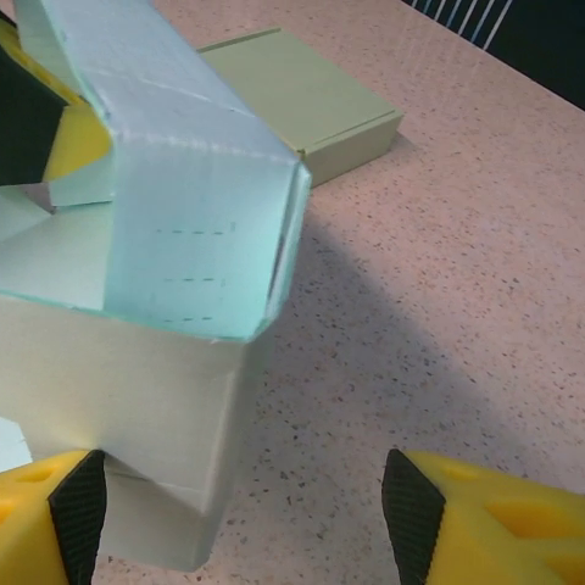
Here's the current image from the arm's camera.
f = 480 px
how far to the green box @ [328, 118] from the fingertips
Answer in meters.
0.317
